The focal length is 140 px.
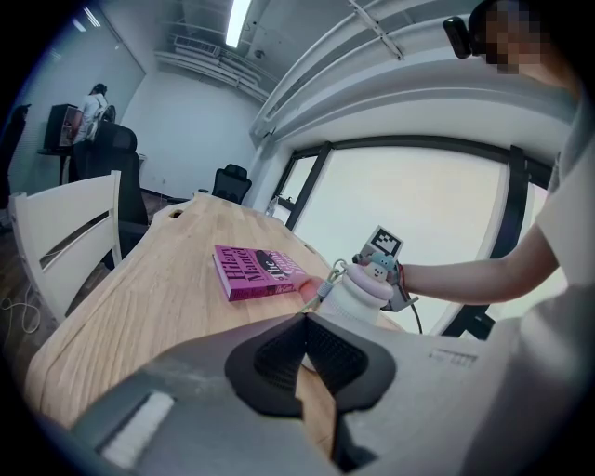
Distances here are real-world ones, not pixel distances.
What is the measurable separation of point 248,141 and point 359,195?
2.777m

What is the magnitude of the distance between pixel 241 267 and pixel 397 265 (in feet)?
1.028

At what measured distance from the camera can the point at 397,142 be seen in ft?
2.671

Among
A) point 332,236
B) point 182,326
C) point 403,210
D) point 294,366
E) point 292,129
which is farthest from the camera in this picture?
point 292,129

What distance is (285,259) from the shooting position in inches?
17.59

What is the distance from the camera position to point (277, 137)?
2261mm

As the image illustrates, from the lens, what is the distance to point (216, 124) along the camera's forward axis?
2072mm

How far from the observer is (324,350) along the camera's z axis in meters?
0.080

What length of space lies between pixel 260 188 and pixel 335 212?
146.9cm

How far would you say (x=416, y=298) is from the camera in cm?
20.7

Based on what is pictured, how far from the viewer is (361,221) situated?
101.4cm

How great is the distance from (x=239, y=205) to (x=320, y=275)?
3.057 ft

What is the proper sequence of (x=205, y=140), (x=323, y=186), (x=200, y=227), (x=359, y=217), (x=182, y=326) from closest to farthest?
(x=182, y=326)
(x=200, y=227)
(x=359, y=217)
(x=323, y=186)
(x=205, y=140)

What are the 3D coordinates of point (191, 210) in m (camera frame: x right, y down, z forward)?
(-0.497, -0.140, 0.528)

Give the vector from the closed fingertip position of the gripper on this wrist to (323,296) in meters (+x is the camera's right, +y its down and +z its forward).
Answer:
(0.023, 0.023, 0.078)

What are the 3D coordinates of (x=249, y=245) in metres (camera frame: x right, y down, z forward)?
(-0.188, 0.015, 0.490)

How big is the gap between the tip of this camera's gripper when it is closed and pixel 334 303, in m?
0.066

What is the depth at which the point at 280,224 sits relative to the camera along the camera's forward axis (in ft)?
3.696

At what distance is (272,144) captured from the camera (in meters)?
2.398

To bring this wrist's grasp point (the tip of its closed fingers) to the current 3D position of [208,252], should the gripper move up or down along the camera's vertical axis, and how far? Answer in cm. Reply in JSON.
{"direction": "up", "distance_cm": 2.5}

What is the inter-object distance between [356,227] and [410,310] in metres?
0.677

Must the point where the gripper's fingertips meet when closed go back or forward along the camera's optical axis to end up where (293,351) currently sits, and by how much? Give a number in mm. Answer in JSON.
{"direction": "back", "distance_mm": 24}

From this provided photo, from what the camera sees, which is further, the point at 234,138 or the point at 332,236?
the point at 234,138

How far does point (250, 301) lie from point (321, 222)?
3.914ft

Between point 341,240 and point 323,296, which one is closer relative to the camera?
point 323,296

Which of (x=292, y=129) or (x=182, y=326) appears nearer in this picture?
(x=182, y=326)

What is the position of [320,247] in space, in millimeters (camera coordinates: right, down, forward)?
(176, 57, 1304)
